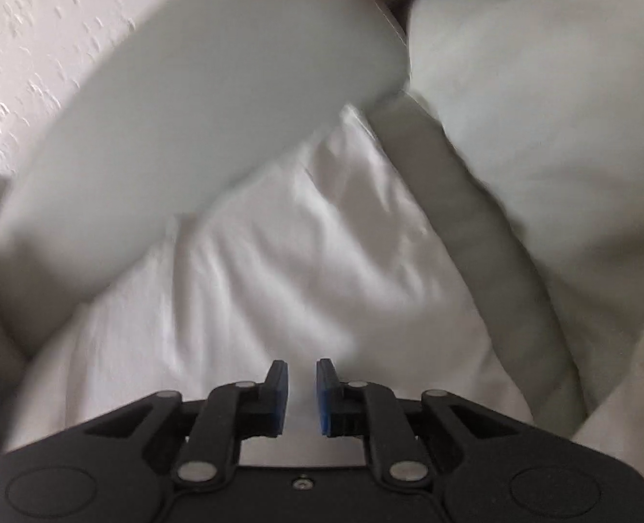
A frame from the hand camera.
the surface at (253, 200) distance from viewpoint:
28.8 centimetres.
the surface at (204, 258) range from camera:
27.5 centimetres.
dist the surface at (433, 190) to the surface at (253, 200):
15.0 centimetres.
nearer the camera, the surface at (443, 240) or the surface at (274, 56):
The surface at (443, 240).
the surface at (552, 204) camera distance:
12.2 centimetres.
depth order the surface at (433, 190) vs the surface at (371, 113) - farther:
The surface at (371, 113).
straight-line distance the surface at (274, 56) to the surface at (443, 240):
25.5 centimetres.
